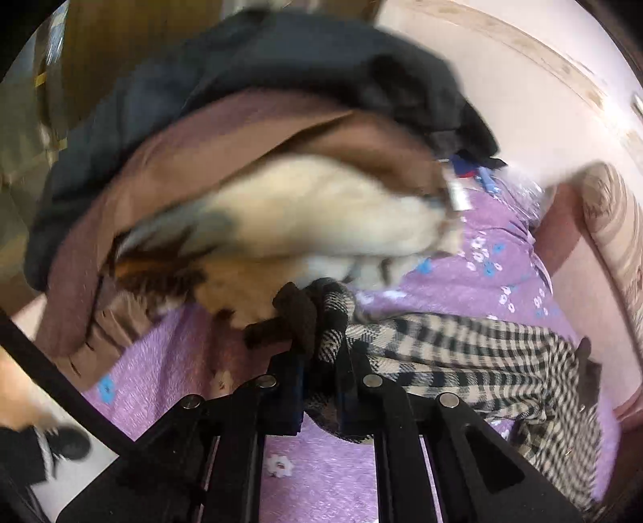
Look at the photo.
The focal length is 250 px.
Q1. What's the distance to point (198, 192) from the camera position? A rough figure will do.
A1. About 8 cm

Q2. What's the distance to point (498, 240) from the camera position? A rough figure will do.
A2. About 36 cm

Q3. What's the distance to point (141, 213) from the camera position? A rough figure will do.
A3. About 8 cm

Q4. What's the distance to point (300, 190) from the camera position? A rough figure will do.
A4. About 10 cm

